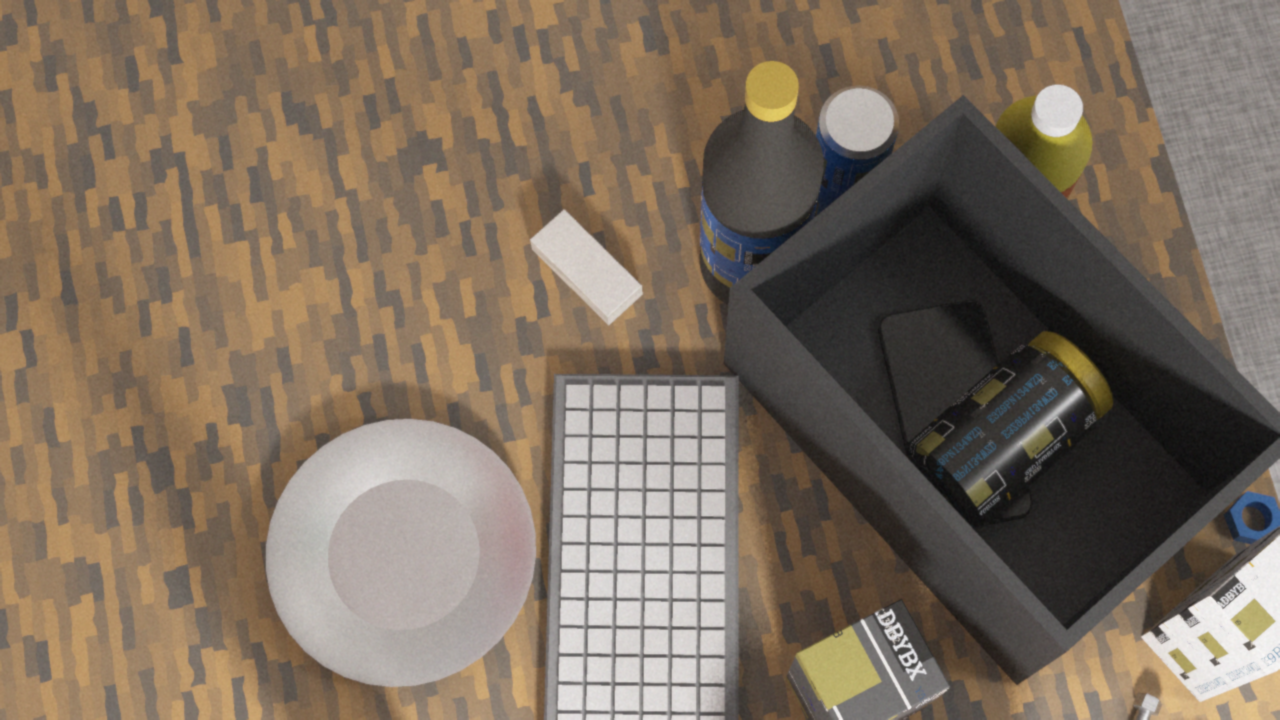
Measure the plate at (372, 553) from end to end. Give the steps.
Real size ≈ 18.5 cm
Endpoints: (266, 553), (535, 553)
Size in pixels = 535 - 266 = 269 px
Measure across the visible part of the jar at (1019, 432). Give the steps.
Real size ≈ 7.4 cm
Endpoints: (976, 383), (1050, 467)
Size in pixels = √((1050 - 976)² + (467 - 383)²) = 112 px
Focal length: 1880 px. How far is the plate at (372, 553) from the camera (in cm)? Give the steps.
Depth = focal length · real size / size in pixels = 1880 · 18.5 / 269 = 129.3 cm
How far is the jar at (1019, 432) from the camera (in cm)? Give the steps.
Depth = focal length · real size / size in pixels = 1880 · 7.4 / 112 = 124.2 cm
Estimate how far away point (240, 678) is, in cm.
128.6
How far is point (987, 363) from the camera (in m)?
1.327
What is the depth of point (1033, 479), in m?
1.254
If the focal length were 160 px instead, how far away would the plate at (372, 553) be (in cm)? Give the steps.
Depth = focal length · real size / size in pixels = 160 · 18.5 / 269 = 11.0 cm
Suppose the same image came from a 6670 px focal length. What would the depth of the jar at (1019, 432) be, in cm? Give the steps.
Depth = focal length · real size / size in pixels = 6670 · 7.4 / 112 = 440.7 cm
